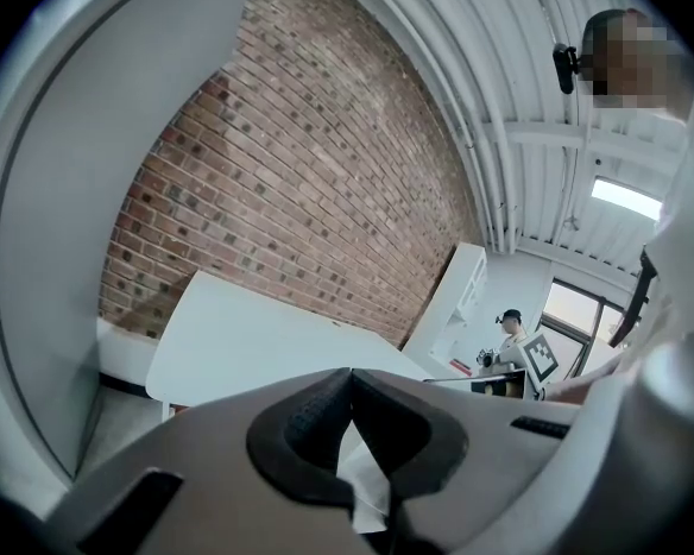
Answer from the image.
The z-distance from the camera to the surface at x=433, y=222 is 140.9cm.
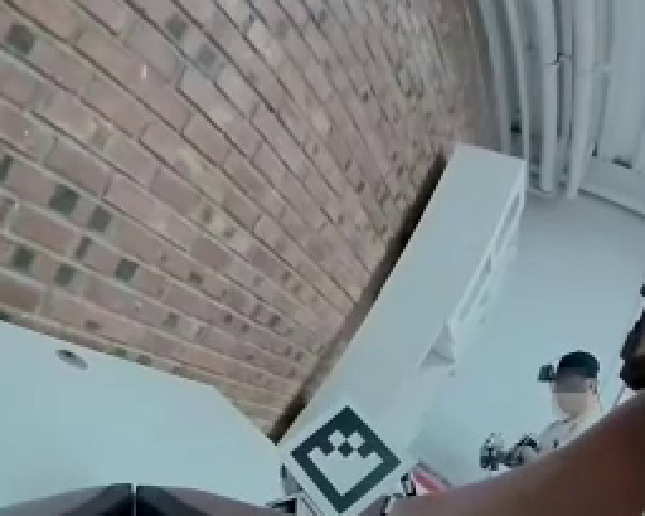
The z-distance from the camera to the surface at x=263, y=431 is 136.8cm.
